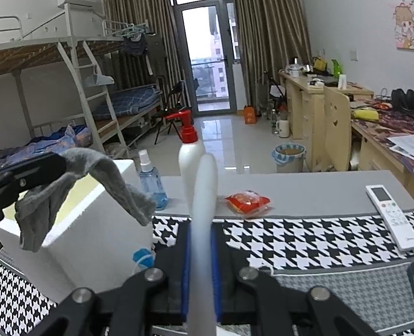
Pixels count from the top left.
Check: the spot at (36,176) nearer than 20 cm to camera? Yep.
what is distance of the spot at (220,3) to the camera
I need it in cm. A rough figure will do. 319
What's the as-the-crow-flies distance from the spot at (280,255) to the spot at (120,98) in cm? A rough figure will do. 359
